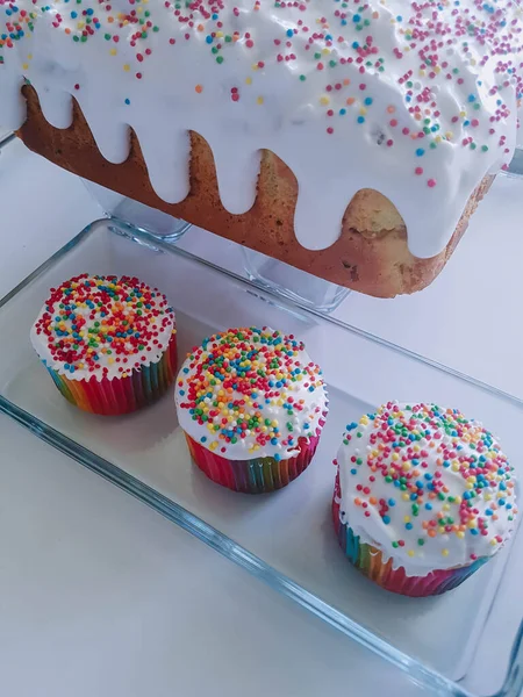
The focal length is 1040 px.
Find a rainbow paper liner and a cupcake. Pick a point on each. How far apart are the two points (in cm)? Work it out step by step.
Rainbow paper liner: pixel (386, 569), depth ≈ 38.9 cm
Cupcake: pixel (421, 497), depth ≈ 38.4 cm
Offset across the image ≈ 3.0 cm
Depth offset = 38.9 − 38.4 = 0.5 cm
Total distance = √(offset across the image² + depth offset²) = √(3.0² + 0.5²) = 3.0 cm
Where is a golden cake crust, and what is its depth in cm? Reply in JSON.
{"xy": [269, 215], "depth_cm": 44.6}
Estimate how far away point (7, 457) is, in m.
0.441
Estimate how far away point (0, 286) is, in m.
0.518
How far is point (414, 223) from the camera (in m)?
0.394
